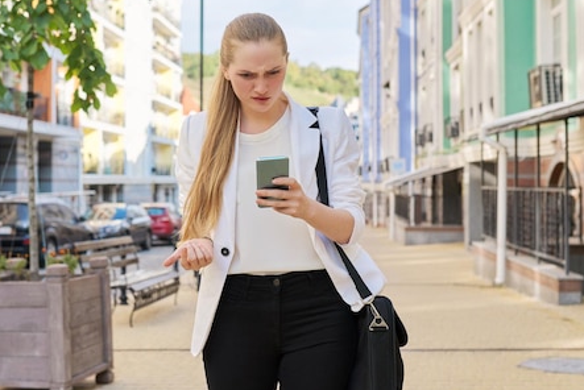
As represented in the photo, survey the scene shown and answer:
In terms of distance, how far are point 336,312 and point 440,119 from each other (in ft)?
97.4

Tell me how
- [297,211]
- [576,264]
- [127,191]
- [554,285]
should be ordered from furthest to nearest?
1. [127,191]
2. [576,264]
3. [554,285]
4. [297,211]

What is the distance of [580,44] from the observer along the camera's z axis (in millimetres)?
16057

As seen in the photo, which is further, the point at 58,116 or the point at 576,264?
the point at 58,116

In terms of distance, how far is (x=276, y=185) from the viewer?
255 centimetres

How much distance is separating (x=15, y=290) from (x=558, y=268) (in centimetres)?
880

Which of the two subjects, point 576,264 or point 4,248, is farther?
point 4,248

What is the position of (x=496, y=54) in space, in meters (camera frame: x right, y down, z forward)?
(4.46, -3.07, 20.85)

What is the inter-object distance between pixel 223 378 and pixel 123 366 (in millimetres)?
5731

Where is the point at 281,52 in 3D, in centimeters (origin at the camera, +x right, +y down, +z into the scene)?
(-3, -43, 280)

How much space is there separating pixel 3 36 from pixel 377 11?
56.1m

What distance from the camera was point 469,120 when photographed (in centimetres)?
2546

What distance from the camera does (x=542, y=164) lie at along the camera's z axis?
19.6 metres

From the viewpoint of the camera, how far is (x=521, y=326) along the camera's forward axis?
10920mm

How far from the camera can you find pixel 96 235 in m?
23.5

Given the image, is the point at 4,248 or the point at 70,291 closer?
the point at 70,291

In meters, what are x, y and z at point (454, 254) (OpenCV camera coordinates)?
(4.15, 1.54, 24.53)

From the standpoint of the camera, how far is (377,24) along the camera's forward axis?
62.4m

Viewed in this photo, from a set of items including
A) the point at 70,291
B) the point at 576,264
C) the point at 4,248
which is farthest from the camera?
the point at 4,248

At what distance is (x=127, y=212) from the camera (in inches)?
1063

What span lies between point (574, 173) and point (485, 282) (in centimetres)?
251

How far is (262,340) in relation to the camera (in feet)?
9.29

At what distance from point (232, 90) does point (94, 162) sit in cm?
4737
